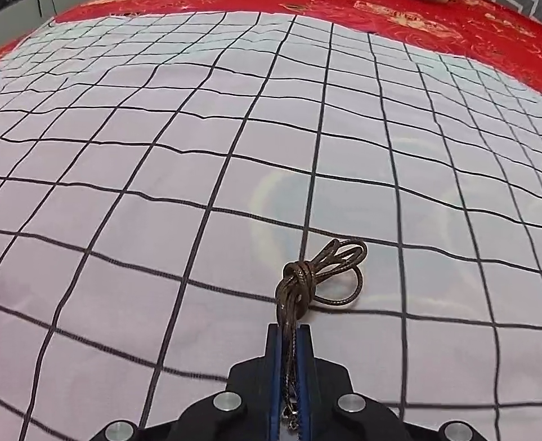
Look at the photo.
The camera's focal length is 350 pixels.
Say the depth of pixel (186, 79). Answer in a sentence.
Pixel (186, 79) has a depth from the camera of 10.1 inches.
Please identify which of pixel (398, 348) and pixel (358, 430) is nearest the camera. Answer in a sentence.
From the camera's viewpoint, the closer of pixel (398, 348) and pixel (358, 430) is pixel (358, 430).
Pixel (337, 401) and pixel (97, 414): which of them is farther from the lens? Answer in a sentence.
Seen from the camera, of pixel (337, 401) and pixel (97, 414) the further one is pixel (97, 414).
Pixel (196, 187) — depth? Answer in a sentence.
Pixel (196, 187) is at a depth of 6.8 inches.
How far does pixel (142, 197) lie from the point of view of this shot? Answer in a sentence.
The camera is separated from pixel (142, 197) by 6.5 inches.
